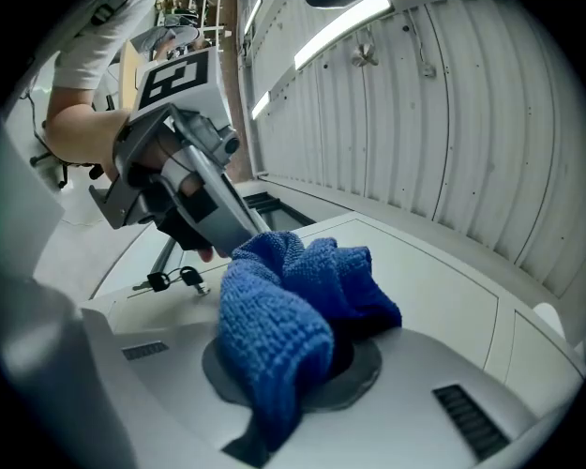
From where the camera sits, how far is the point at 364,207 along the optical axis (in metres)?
1.290

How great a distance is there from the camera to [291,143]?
8.135ft

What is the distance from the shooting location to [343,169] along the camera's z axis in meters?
1.583

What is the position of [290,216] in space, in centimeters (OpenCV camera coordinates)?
(-5.3, -34.3, 264.1)

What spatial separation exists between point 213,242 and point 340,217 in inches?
9.80

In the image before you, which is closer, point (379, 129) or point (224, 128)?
point (224, 128)

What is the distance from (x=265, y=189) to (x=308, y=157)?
7.010 feet

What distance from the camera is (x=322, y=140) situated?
1.728m

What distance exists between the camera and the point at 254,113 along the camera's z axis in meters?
2.611

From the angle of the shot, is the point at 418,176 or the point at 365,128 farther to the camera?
the point at 365,128

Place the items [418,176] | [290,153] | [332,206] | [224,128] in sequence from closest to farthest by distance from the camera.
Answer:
1. [224,128]
2. [418,176]
3. [332,206]
4. [290,153]

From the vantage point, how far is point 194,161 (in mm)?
73

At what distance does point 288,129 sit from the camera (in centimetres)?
239.7

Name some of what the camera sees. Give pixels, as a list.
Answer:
- cloth (286,309)
- door (446,284)

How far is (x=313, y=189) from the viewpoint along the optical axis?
2.066 meters

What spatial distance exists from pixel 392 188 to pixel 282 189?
6.956 feet

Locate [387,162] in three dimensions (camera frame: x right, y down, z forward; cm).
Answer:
(85.3, -65.0, 105.6)

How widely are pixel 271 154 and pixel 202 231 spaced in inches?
165.63
